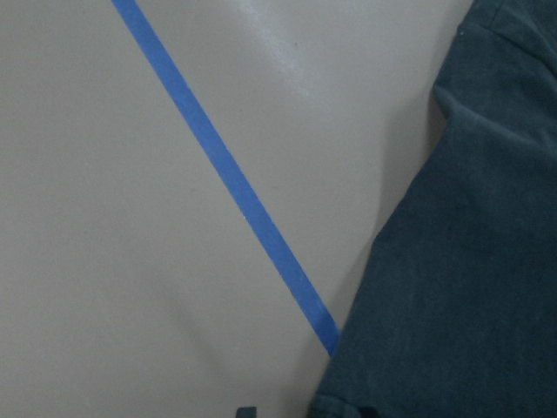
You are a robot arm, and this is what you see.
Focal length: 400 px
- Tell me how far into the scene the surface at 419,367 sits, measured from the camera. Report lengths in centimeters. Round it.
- It's 18 centimeters away.
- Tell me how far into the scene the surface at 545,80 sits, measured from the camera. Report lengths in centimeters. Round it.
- It's 21 centimeters away.
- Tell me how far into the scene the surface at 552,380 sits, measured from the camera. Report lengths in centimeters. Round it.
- It's 19 centimeters away.
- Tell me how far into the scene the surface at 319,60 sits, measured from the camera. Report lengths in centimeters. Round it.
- It's 21 centimeters away.
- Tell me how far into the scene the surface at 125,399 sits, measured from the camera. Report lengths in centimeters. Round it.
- It's 16 centimeters away.
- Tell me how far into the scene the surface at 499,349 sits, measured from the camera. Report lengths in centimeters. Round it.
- It's 19 centimeters away.
